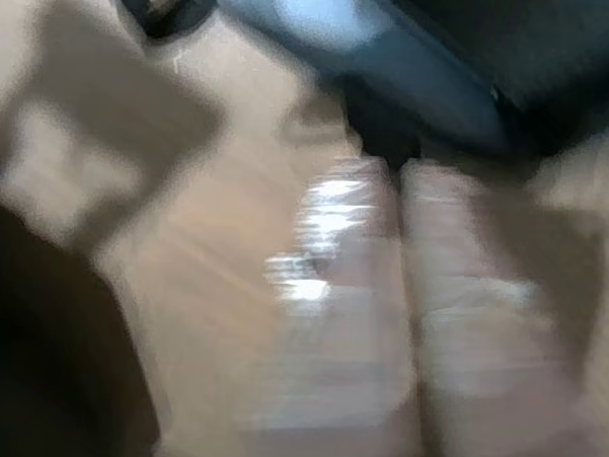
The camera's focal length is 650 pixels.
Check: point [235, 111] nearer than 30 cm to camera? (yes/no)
No

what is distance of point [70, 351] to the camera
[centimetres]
The depth is 57.4 cm.

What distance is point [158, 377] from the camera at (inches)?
Point [158, 377] sits about 23.0 in away.

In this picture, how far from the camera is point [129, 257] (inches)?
Point [129, 257] sits about 20.8 in away.

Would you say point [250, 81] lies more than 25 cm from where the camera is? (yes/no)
Yes

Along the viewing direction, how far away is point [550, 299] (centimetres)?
It's 52.7 cm away.

